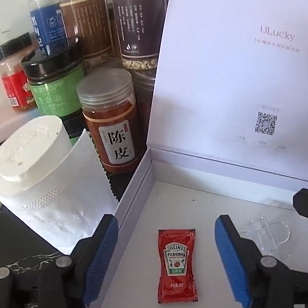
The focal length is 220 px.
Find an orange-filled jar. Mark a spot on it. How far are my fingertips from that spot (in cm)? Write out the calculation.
Where the fingertips would meet: at (166, 217), depth ≈ 13.1 cm
Orange-filled jar: at (112, 120), depth ≈ 21.4 cm
Ahead = object depth - fingertip depth = 21.4 - 13.1 = 8.3 cm
Right of the fingertips ≈ -5.4 cm
Down from the fingertips ≈ -7.5 cm
Straight-line distance = sqrt(ahead^2 + right^2 + down^2) = sqrt(8.3^2 + (-5.4)^2 + (-7.5)^2) = 12.4 cm
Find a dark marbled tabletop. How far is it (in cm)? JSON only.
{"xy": [6, 252], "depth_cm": 20.0}
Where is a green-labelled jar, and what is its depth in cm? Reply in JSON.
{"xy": [55, 88], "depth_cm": 19.9}
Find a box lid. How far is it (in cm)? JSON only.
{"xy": [263, 55], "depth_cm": 17.2}
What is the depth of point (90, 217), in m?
0.17
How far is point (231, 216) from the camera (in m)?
0.23
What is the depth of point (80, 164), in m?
0.14
